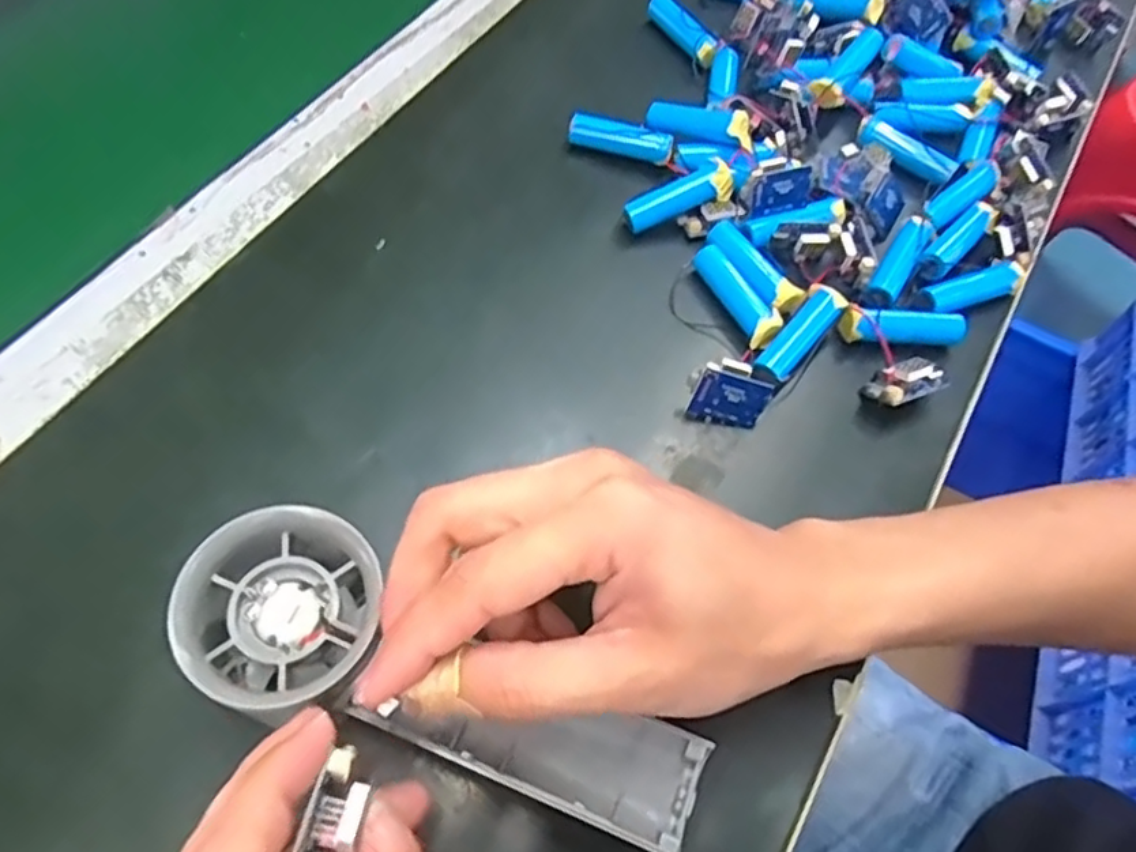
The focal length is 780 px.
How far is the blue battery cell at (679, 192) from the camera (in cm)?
35.8
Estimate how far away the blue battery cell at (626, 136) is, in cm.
38.7
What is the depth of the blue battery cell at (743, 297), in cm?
34.5
